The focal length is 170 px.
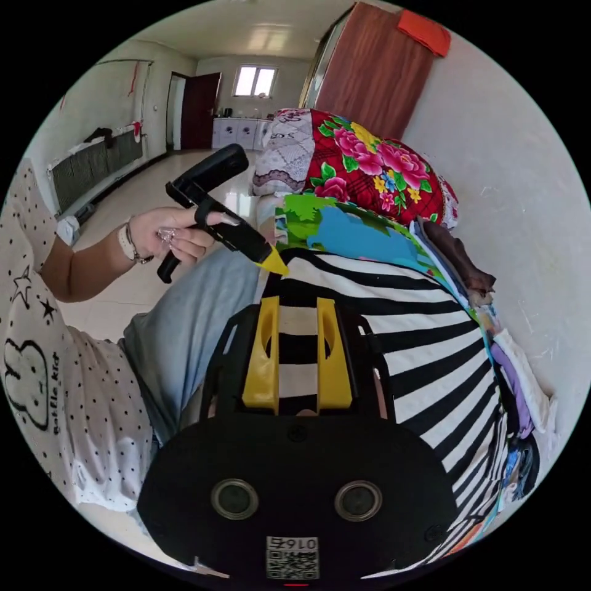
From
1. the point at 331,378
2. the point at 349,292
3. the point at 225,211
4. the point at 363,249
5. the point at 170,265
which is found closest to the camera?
the point at 331,378

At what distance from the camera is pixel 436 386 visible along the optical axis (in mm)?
253

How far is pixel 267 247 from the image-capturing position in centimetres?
18.1

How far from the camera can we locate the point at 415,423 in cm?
20.2

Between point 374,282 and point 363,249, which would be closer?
point 374,282

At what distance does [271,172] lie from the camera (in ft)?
1.592

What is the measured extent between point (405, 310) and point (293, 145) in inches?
25.22

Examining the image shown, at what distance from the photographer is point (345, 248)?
430 mm

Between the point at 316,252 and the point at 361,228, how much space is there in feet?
0.808

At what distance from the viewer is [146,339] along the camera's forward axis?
29.9cm

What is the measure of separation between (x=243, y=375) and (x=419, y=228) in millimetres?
870

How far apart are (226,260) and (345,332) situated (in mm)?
393

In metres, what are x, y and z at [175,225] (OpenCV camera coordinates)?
(-0.149, -0.091, 0.169)

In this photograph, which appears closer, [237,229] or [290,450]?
[290,450]

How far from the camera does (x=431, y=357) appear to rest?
292mm

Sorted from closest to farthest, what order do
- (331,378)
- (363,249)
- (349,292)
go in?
(331,378)
(349,292)
(363,249)

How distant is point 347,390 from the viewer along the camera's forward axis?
2.46 inches

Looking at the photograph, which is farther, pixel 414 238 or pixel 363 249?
pixel 414 238

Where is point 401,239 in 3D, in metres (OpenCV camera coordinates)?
(0.409, -0.239, 0.582)

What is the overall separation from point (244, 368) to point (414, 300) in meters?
0.451

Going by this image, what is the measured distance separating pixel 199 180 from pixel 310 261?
255 millimetres

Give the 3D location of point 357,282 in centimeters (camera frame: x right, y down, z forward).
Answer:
(13.3, -3.9, 36.0)

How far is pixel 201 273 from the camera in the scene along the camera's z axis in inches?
14.82
